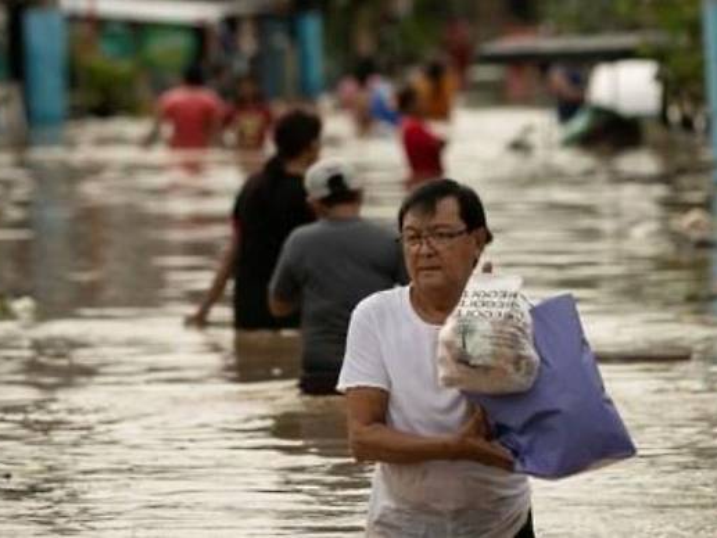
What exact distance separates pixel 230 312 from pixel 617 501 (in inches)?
312

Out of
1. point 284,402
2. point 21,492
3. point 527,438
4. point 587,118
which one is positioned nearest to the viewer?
point 527,438

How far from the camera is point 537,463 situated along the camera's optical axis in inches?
282

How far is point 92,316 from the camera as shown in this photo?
19.4 meters

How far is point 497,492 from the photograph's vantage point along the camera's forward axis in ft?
24.3

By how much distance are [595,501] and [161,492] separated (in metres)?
1.63

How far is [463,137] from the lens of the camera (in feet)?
164

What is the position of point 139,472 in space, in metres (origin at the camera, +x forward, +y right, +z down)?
(12.38, -0.85, 0.79)

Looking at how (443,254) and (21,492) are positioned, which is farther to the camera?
(21,492)

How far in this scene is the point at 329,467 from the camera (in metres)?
12.4

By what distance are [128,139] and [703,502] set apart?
135ft

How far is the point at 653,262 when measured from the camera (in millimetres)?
22620

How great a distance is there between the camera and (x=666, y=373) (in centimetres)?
1537

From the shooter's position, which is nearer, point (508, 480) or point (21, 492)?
point (508, 480)

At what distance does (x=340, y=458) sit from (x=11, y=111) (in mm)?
41609

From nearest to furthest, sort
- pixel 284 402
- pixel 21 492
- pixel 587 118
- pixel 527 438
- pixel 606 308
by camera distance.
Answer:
pixel 527 438, pixel 21 492, pixel 284 402, pixel 606 308, pixel 587 118

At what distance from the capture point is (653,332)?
1733cm

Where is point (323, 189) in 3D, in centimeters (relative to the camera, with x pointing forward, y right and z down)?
(1323, -14, -33)

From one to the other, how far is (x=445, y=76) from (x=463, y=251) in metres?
45.8

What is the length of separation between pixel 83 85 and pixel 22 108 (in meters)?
9.99

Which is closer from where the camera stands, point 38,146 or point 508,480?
point 508,480

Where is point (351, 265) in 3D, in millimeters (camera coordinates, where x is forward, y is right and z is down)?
(13149, -29, -14)

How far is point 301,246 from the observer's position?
1325 cm
